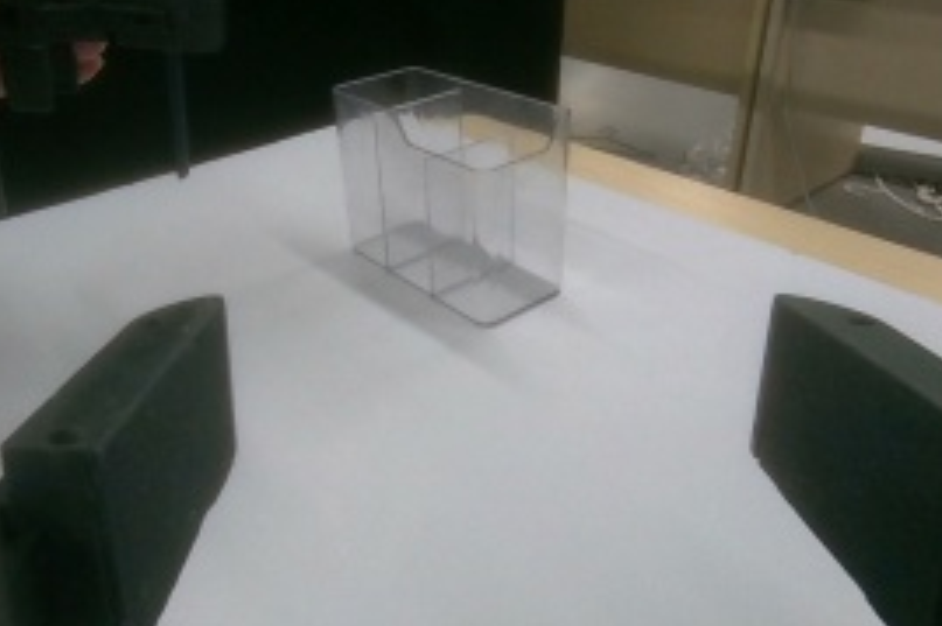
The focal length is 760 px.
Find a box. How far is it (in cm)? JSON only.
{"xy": [467, 257], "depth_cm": 38.1}
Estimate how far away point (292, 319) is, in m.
0.41
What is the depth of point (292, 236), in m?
0.49
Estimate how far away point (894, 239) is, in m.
1.92
